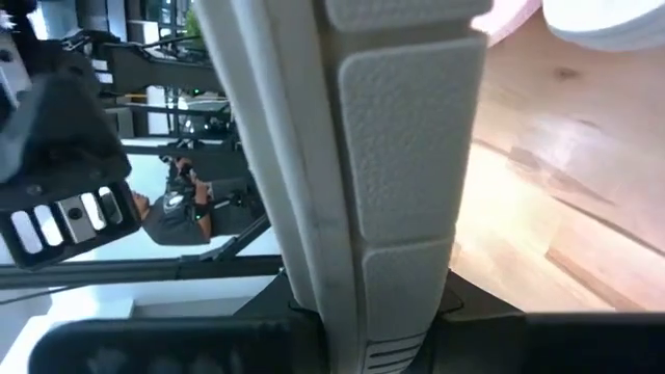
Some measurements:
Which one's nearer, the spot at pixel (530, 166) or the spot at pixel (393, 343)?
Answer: The spot at pixel (393, 343)
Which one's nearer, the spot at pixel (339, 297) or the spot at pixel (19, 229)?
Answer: The spot at pixel (339, 297)
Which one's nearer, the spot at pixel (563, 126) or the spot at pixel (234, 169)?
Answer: The spot at pixel (563, 126)
